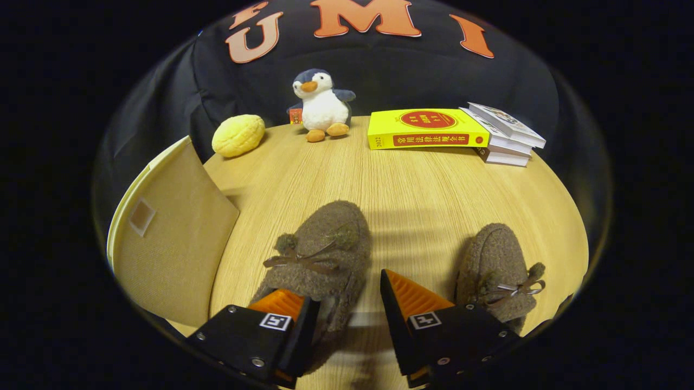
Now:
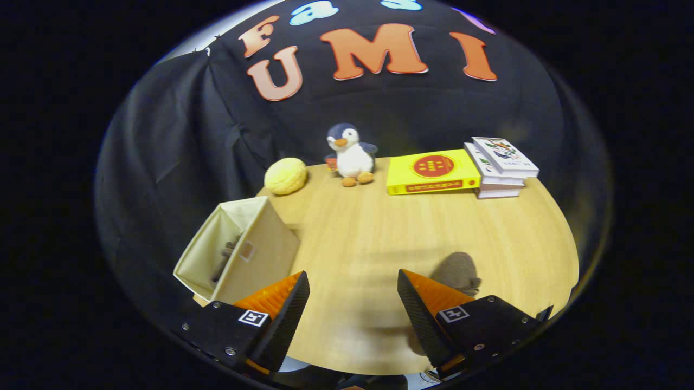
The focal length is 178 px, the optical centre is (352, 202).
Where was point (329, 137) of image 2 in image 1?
[296, 82]
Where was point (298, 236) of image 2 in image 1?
[237, 205]
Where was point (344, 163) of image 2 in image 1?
[311, 113]
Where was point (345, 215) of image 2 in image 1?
[305, 175]
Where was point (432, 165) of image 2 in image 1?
[427, 118]
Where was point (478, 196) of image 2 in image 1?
[485, 159]
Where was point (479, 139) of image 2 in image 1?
[475, 104]
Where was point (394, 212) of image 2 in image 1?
[377, 169]
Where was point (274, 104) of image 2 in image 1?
[243, 66]
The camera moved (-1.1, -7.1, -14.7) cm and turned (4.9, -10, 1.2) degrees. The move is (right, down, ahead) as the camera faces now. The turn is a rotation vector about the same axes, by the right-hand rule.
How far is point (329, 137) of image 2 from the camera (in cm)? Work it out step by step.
Same point in image 1: (296, 82)
Lens distortion: too large to triangulate
Depth by eye ≈ 51.4 cm
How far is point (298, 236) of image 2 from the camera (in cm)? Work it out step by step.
Same point in image 1: (237, 205)
Lens distortion: too large to triangulate
Depth by eye ≈ 46.1 cm
